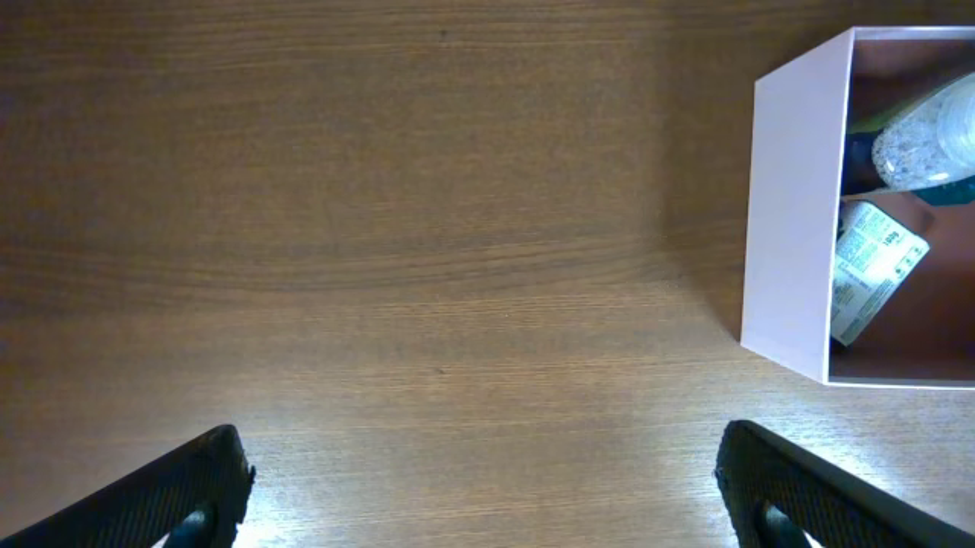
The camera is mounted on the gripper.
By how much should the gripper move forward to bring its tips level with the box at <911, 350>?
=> 22.6 centimeters
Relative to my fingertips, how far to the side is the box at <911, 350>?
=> Right: 30.7 centimeters
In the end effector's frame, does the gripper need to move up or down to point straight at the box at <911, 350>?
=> Down
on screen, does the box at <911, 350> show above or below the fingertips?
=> Above
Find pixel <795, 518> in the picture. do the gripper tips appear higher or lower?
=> Higher
